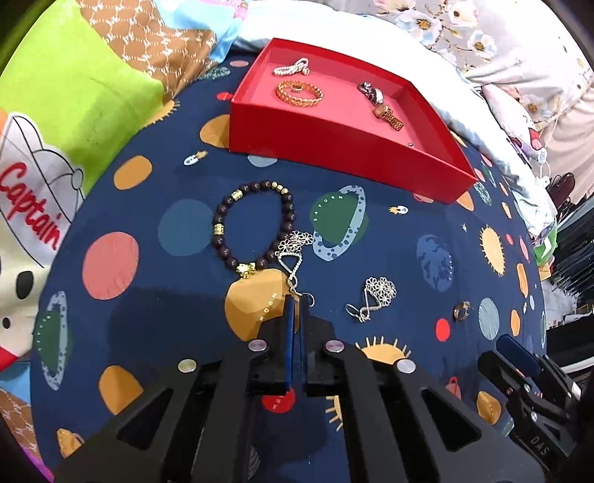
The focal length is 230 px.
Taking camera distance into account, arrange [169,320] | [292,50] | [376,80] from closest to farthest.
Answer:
1. [169,320]
2. [292,50]
3. [376,80]

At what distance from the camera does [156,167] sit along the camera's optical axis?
15.3 cm

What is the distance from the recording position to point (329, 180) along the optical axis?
0.18 metres

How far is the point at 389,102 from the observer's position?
0.31 m

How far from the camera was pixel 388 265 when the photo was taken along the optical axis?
165 mm

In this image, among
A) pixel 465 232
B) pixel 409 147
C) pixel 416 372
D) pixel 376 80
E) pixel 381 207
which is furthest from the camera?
pixel 376 80

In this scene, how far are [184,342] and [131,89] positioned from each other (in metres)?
0.22

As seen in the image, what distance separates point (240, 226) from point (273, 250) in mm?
29

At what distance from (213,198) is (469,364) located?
264 mm

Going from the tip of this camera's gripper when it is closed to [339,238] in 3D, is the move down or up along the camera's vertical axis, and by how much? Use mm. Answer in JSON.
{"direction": "up", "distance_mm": 37}

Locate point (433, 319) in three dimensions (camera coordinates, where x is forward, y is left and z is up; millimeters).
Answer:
(155, -111, -64)

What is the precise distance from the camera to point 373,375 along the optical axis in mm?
61

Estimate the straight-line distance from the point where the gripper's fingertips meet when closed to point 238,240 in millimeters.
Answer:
54

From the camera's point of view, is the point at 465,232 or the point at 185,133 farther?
the point at 465,232

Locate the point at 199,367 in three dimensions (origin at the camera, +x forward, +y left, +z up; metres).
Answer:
(0.064, 0.033, -0.043)

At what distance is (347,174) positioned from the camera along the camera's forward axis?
0.20 metres

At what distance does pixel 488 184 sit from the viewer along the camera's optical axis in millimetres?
301

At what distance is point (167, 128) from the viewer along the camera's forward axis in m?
0.17

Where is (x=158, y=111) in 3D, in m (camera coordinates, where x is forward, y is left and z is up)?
(0.185, 0.151, 0.141)

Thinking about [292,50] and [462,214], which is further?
[292,50]

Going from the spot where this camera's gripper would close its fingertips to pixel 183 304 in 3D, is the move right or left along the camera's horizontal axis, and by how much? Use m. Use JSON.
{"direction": "left", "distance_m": 0.066}

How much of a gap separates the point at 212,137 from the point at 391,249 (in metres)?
0.18

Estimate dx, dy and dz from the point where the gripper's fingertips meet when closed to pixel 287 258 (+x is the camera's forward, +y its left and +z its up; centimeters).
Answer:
(1.7, 0.6, 2.4)

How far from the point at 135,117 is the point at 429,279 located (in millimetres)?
311

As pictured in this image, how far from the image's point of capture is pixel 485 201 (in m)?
0.26

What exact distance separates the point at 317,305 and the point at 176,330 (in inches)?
3.43

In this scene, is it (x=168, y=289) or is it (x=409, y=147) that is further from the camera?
(x=409, y=147)
